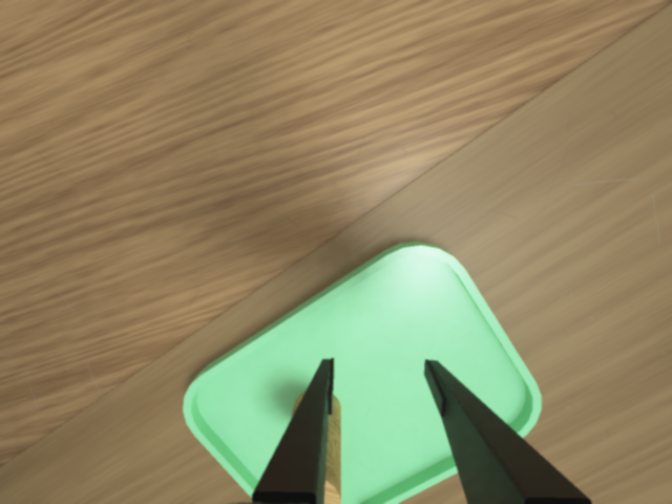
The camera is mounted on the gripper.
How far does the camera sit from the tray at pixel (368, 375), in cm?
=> Depth: 22.7 centimetres.
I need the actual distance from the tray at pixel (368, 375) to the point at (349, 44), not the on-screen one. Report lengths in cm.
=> Looks like 20.1 centimetres.
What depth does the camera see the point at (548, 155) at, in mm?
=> Somewhere near 194 millimetres.
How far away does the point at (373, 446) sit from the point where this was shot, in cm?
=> Around 24.0 centimetres.
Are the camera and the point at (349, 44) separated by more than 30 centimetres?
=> Nope
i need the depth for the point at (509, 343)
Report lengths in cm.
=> About 20.9 centimetres from the camera.
